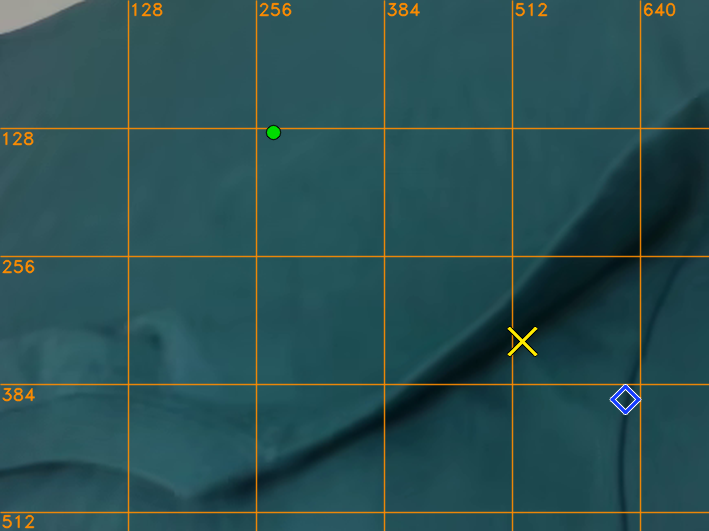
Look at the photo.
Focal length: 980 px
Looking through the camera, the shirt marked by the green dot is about 433 mm away.
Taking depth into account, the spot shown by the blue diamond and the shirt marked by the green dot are 226 mm apart.
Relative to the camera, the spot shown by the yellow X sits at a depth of 289 mm.
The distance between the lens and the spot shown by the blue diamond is 257 mm.
